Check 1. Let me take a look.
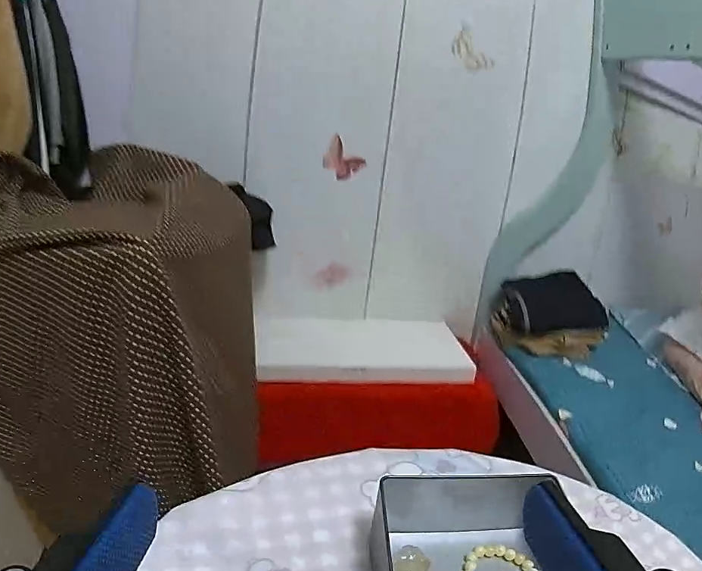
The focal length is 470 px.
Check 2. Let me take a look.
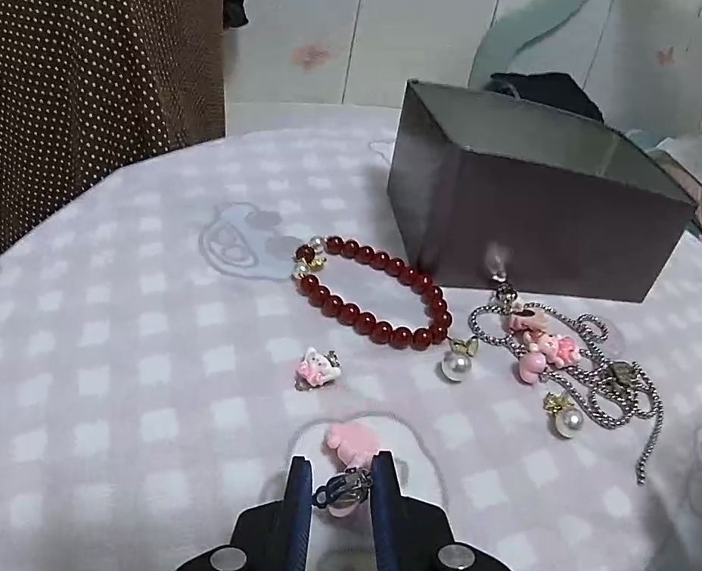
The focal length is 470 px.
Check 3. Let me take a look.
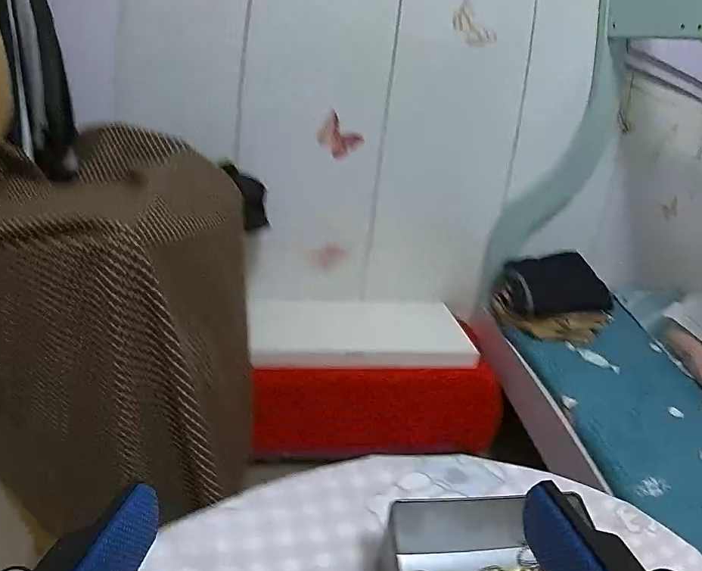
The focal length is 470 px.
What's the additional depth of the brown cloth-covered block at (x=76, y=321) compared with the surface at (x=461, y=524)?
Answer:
About 25 centimeters
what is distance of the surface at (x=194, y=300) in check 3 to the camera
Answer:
About 69 centimeters
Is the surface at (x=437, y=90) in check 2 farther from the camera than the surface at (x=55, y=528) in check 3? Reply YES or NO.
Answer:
NO
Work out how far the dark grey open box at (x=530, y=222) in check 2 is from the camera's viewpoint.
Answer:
About 19 centimeters
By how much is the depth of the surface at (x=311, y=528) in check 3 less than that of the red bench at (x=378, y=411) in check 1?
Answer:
86 centimeters
